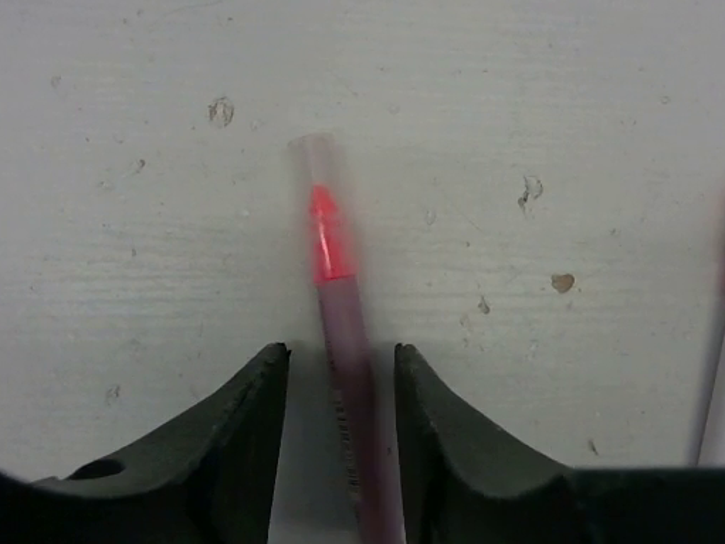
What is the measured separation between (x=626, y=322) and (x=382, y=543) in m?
0.09

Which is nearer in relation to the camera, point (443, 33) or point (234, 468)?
point (234, 468)

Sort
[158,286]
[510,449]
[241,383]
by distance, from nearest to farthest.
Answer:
[510,449]
[241,383]
[158,286]

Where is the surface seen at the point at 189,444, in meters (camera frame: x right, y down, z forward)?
(-0.027, 0.026, 0.086)

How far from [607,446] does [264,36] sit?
5.93 inches

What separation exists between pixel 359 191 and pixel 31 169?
0.09 meters

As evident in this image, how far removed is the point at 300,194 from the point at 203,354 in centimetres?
5.1

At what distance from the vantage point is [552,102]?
15.7 cm

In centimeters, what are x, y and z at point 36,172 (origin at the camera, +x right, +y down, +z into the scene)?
(-9.0, -2.8, 15.3)

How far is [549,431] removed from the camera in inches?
5.98

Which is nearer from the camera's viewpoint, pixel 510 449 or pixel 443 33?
pixel 510 449

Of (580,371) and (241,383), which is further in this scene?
(580,371)

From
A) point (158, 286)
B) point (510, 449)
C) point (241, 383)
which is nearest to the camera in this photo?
point (510, 449)

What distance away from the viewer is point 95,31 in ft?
0.51

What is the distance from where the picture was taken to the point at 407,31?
0.515 feet

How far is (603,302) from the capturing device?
15.4 cm

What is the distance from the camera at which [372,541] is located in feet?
0.49

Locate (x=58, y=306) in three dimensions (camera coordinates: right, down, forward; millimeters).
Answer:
(-82, 9, 151)

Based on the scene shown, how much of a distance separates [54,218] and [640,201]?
6.47 inches

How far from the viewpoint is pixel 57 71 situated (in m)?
0.15

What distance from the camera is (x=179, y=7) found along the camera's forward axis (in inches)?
6.15

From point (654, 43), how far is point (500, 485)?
0.15m

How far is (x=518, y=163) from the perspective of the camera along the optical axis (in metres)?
0.16
